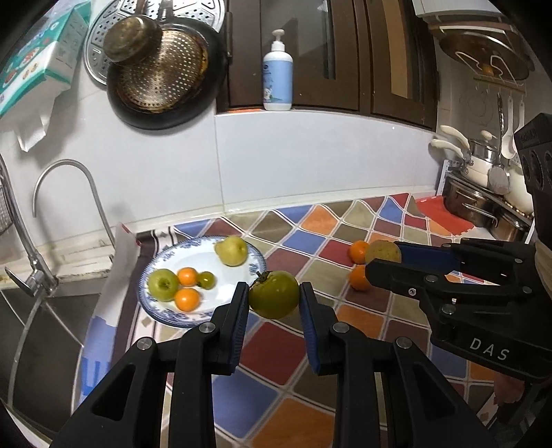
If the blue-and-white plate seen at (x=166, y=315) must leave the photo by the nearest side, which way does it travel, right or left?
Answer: left
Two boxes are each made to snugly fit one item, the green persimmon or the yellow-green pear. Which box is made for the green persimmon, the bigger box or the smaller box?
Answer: the smaller box
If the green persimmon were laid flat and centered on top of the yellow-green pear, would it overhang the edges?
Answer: no
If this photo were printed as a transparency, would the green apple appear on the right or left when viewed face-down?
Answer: right
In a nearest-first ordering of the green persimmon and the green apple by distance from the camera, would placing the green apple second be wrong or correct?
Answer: correct
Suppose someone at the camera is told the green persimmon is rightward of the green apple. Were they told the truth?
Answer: yes
